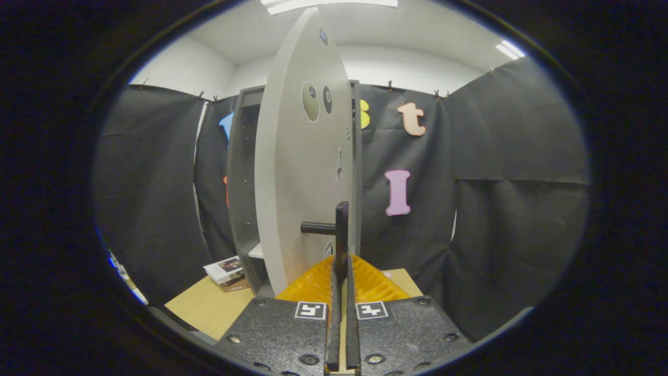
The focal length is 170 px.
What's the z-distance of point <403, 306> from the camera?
It's about 56 mm away.
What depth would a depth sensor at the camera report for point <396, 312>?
The depth is 52 mm.
